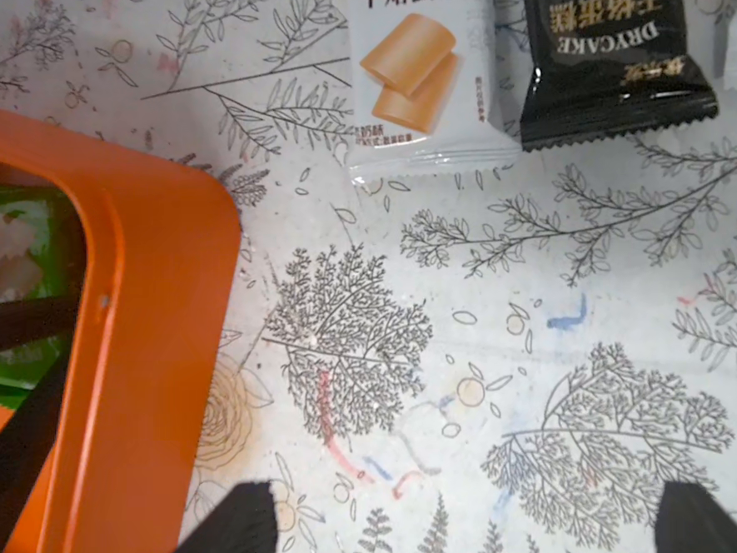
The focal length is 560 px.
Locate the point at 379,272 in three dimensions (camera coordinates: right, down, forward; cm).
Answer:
(0.5, -0.2, 19.2)

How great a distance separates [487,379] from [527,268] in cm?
3.6

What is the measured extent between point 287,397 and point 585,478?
0.338 ft

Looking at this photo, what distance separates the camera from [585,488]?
0.578 ft

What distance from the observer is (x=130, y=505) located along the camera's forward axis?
0.650ft

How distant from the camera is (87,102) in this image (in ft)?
0.74

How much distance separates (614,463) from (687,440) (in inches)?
0.91

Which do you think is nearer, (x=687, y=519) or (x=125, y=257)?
(x=687, y=519)

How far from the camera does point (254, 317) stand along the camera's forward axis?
21.1 centimetres

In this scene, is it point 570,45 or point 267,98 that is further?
point 267,98

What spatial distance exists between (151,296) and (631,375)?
5.65 inches

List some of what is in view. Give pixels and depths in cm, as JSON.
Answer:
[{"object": "box", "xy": [157, 230], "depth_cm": 17.4}]

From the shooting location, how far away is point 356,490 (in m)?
0.20

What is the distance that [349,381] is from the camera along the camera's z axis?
20.1cm

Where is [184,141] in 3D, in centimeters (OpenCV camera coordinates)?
(-6.4, -4.7, 21.2)

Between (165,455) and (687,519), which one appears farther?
(165,455)

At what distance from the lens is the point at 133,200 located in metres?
0.17

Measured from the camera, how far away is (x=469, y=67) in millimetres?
157
